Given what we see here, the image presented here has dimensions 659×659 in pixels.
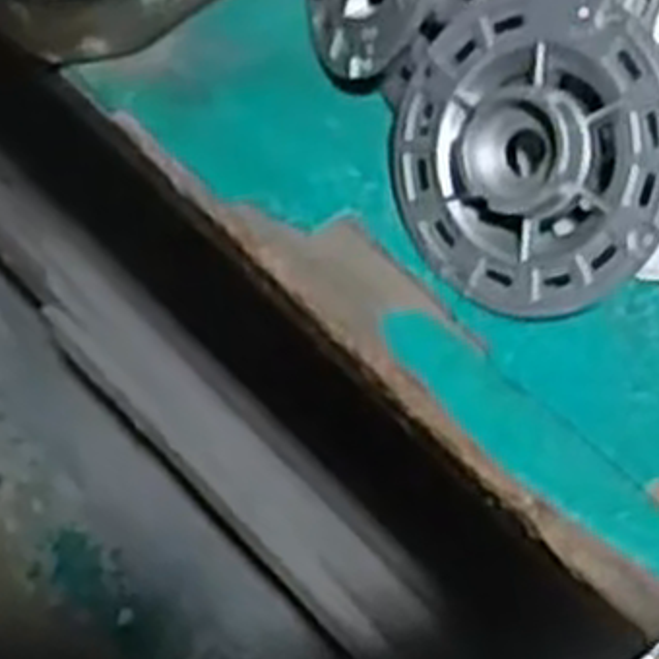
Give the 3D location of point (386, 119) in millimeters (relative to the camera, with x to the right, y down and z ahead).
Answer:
(22, -80, 595)

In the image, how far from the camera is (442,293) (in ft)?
1.830

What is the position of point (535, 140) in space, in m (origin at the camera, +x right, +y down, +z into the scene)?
(0.073, -0.066, 0.543)

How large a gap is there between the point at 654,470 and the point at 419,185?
13.5 centimetres

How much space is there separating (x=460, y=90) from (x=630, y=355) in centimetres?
11.3

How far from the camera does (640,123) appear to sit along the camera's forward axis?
1.690 feet

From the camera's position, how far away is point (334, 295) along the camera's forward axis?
568mm

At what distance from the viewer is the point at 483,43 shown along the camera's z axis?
0.550 m

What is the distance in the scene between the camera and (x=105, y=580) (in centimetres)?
125.8

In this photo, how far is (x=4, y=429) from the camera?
1.305m

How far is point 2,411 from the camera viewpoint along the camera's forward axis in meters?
1.312

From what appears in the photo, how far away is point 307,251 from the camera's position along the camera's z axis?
57.6 cm

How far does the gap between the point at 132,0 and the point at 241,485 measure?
1.673ft

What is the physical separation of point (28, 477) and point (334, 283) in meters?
0.773

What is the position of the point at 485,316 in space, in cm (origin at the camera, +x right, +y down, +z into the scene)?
(5.6, -0.5, 55.1)

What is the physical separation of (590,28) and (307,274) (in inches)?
5.34

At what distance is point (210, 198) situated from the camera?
1.936ft

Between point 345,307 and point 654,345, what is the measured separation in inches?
4.47
